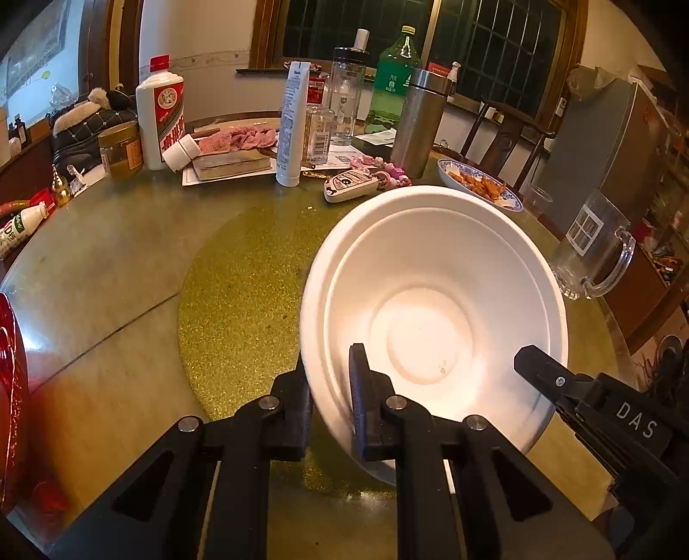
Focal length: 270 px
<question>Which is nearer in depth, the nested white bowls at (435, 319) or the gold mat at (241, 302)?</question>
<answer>The nested white bowls</answer>
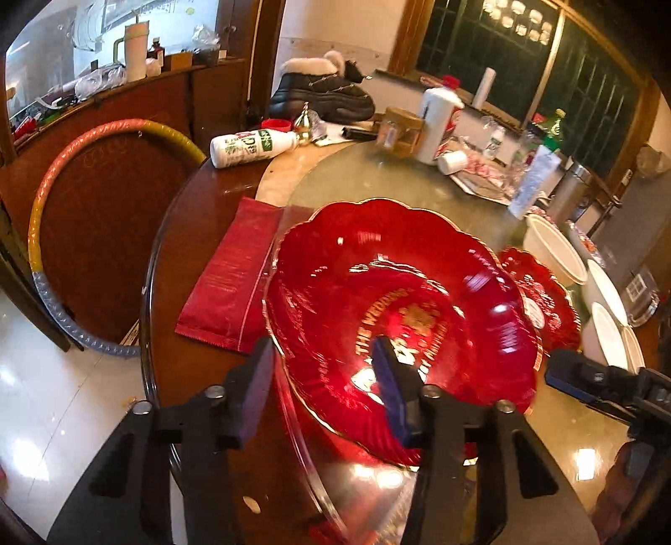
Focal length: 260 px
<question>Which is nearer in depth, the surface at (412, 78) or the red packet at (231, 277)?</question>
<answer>The red packet at (231, 277)</answer>
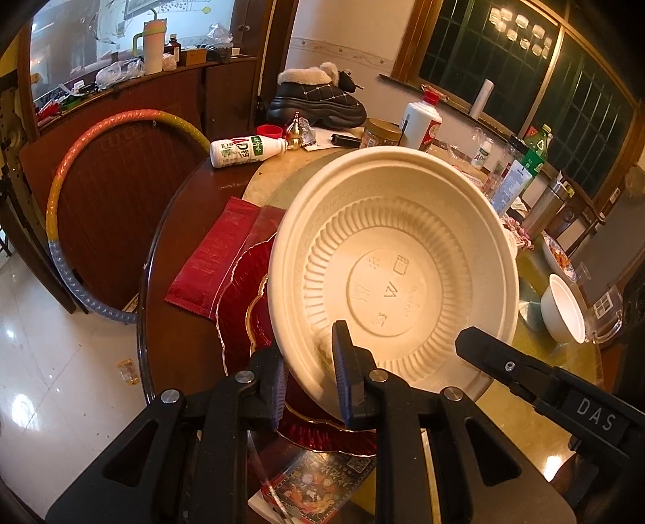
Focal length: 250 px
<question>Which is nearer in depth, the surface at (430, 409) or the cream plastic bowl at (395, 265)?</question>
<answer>The surface at (430, 409)</answer>
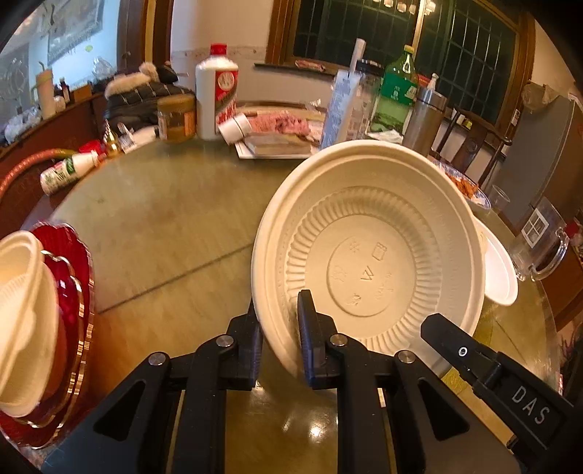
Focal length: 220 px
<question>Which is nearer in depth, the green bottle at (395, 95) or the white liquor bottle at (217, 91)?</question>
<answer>The white liquor bottle</answer>
